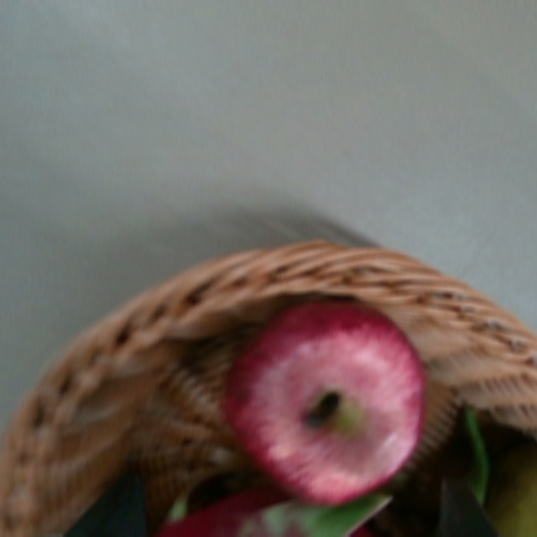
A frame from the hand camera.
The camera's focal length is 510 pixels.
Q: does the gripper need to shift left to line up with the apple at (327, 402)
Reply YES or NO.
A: NO
